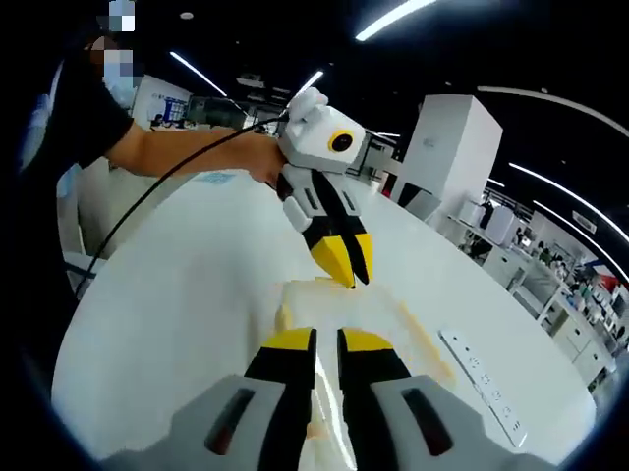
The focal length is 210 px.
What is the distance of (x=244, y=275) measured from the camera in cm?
30.8

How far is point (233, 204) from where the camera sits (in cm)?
54.3

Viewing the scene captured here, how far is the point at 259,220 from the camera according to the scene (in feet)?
1.647

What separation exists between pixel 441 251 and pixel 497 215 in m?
1.809

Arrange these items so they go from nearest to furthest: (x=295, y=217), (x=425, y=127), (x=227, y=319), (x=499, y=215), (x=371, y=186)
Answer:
1. (x=295, y=217)
2. (x=227, y=319)
3. (x=371, y=186)
4. (x=499, y=215)
5. (x=425, y=127)

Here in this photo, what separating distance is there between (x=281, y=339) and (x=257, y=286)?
0.219 meters

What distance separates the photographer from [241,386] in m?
0.052

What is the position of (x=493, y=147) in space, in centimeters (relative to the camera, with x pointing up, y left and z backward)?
(153.7, -280.2, -235.2)

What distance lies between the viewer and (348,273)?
7.13 inches

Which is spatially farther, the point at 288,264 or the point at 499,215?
the point at 499,215

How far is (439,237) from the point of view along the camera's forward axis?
0.946m

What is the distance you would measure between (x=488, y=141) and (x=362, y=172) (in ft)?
14.951

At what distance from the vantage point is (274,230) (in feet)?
1.571

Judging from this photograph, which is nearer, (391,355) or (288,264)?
(391,355)

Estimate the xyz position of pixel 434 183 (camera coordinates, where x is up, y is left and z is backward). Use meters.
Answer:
(0.818, -1.573, -2.628)

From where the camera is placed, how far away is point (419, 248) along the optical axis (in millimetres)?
678

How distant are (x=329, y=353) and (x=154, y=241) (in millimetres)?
352
